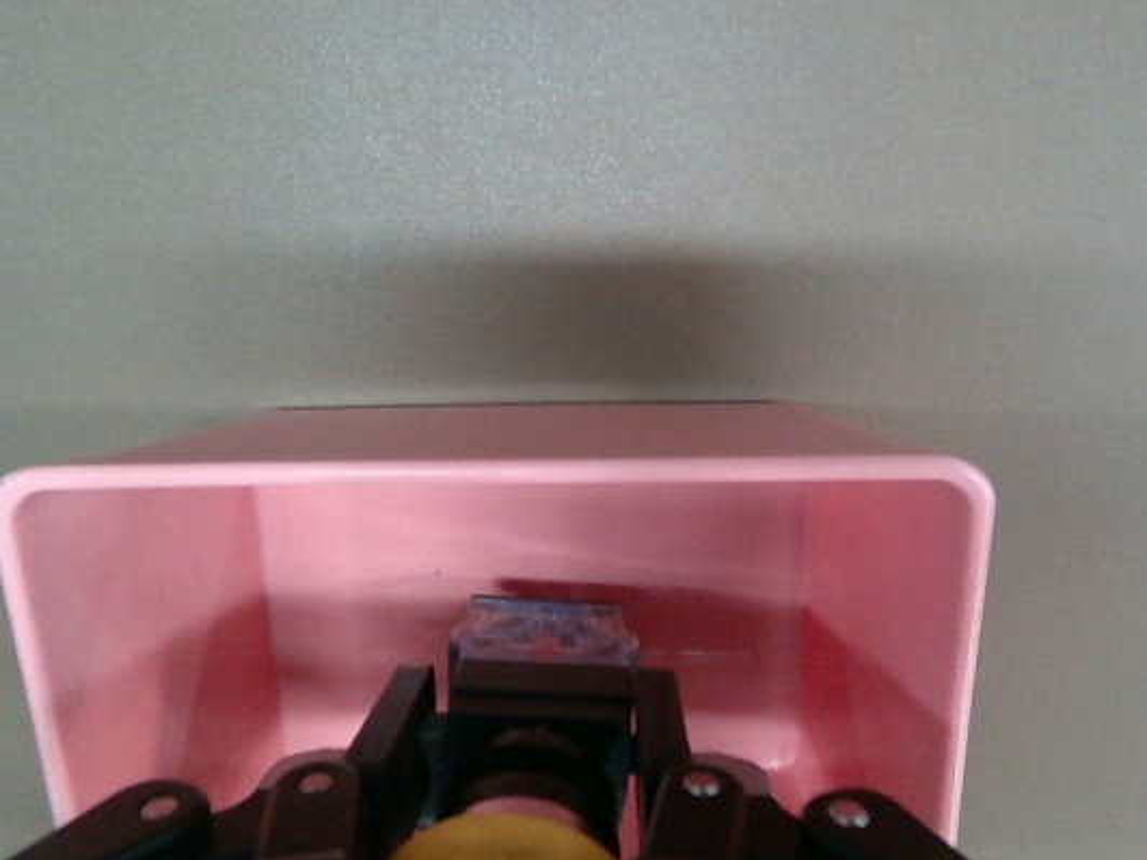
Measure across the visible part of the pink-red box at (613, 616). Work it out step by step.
True span ≈ 14.4 cm
Edges: (9, 605), (979, 624)
Span in the image = √((979 - 9)² + (624 - 605)²) = 970 px
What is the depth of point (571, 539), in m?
0.195
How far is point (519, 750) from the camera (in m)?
0.135
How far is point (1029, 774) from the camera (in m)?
0.211
